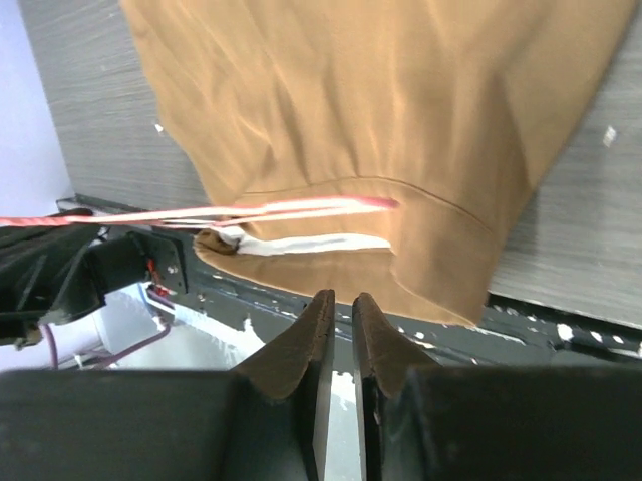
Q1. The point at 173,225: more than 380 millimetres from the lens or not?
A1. yep

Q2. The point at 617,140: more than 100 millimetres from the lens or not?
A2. yep

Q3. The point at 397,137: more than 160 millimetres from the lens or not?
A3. yep

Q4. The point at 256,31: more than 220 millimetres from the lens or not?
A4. yep

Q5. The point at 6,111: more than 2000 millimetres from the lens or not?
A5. nope

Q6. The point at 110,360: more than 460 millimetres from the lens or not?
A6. yep

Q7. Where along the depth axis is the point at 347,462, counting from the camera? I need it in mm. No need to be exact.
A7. It's roughly 424 millimetres from the lens.

